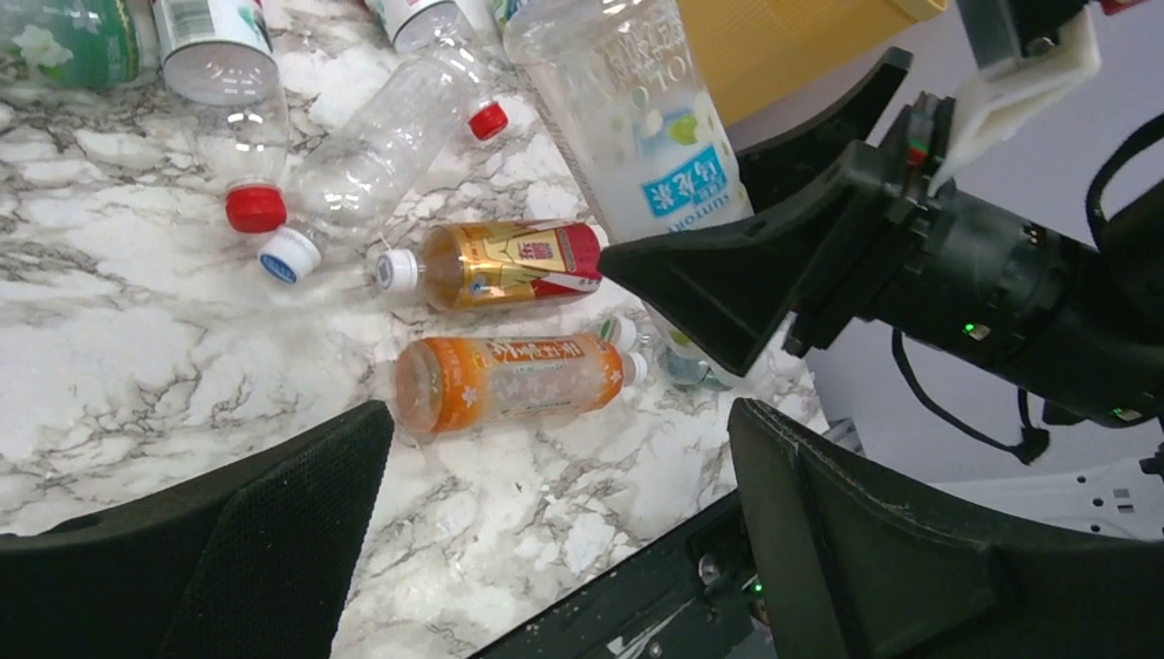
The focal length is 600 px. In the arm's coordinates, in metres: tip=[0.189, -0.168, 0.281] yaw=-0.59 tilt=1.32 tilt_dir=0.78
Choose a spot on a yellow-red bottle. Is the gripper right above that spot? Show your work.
Yellow-red bottle: at (501, 264)
Where the gripper would land: (272, 503)
Offset right in the image ≈ 0.110 m
Offset up in the image ≈ 0.170 m
Image right, in the arm's axes = (cos(yaw), sin(yaw)) = (cos(-0.59), sin(-0.59)) = (0.831, -0.556)
Image up, in the arm's axes = (-sin(yaw), cos(yaw)) = (0.556, 0.831)
Move = offset right × image right + offset up × image up = 0.110 × (0.831, -0.556) + 0.170 × (0.556, 0.831) = (0.186, 0.080) m
Goal = tip + move = (0.189, -0.168) + (0.186, 0.080) = (0.375, -0.088) m
Distance to move = √(0.186² + 0.080²) = 0.202 m
Lined up (within 0.02 m)? 0.202 ≥ 0.02, so no
